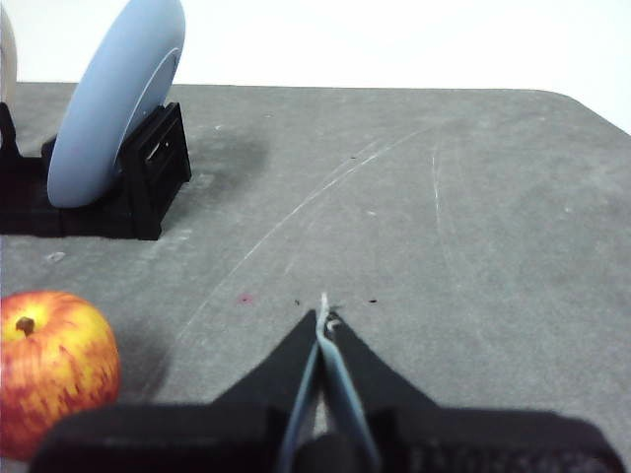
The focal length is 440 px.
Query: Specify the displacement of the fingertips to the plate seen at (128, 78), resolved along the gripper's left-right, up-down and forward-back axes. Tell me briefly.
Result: 12.5cm to the left, 6.2cm up and 19.1cm forward, relative to the hand.
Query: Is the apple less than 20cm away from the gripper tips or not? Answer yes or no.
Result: Yes
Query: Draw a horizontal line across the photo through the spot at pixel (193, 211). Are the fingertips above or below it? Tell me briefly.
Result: In the photo, the fingertips are below the spot at pixel (193, 211).
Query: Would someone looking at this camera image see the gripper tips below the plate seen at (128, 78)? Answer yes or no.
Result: Yes.
